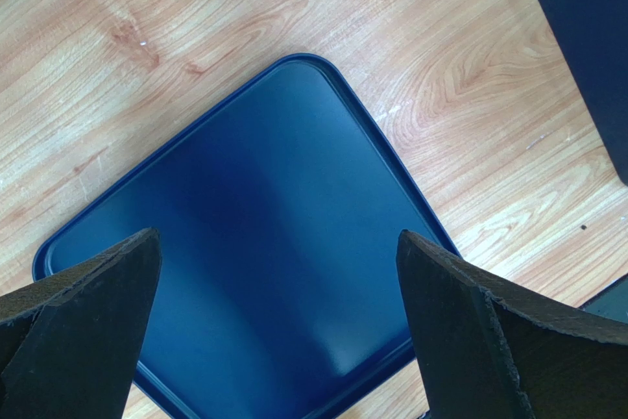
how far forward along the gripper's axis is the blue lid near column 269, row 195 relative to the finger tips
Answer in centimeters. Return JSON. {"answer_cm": 6.1}
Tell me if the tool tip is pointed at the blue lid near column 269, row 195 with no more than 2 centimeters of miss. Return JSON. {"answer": false}
